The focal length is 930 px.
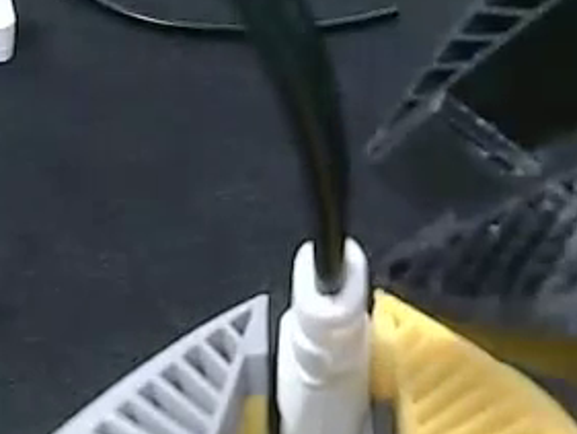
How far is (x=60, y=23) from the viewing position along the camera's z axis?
0.331 metres

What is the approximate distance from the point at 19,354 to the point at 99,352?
0.063ft

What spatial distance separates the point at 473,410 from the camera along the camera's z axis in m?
0.104

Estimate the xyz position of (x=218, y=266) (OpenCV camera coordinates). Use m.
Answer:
(-0.020, 0.014, 0.268)

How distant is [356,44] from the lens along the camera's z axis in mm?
344

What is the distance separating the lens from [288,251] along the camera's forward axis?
0.273m

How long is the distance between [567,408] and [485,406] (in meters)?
0.157

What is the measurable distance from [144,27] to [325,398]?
24.6 cm

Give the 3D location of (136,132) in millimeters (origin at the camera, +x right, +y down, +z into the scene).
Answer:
(-48, -27, 301)

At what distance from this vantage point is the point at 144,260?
0.874 feet

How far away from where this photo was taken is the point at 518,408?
10.2cm

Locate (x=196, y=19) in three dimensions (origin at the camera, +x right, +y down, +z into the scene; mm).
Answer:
(-34, -72, 342)

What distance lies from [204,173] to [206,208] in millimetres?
15

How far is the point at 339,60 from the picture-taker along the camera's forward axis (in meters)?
0.336

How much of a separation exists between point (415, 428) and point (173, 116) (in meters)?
0.218

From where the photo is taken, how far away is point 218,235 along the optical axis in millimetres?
275

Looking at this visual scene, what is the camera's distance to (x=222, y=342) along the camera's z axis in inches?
4.69

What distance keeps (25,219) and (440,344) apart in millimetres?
181
